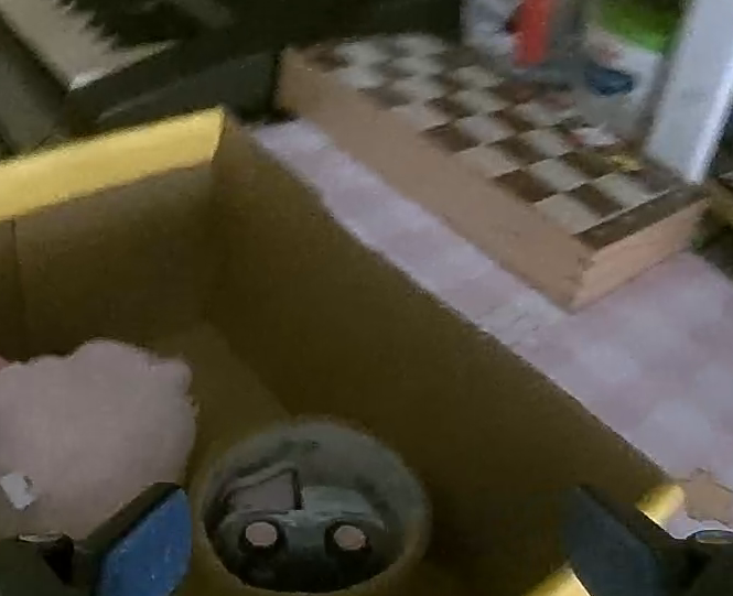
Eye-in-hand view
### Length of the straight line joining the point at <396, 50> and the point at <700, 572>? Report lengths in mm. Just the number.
561

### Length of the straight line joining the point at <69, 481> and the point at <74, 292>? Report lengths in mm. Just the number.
117

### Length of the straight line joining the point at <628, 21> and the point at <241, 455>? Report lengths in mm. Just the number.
508

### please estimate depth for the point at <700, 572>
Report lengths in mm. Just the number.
86

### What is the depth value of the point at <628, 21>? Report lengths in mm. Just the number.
623

